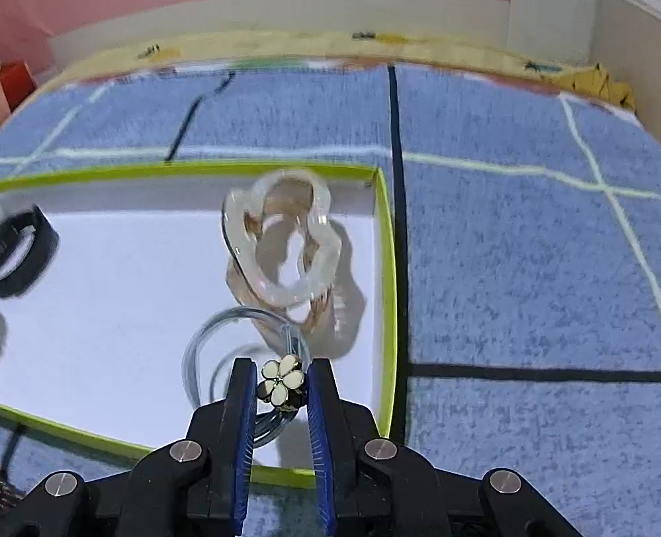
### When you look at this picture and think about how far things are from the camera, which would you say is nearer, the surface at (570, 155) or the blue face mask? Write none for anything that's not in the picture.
none

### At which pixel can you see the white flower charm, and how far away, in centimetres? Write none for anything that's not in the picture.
(280, 378), 11.6 cm

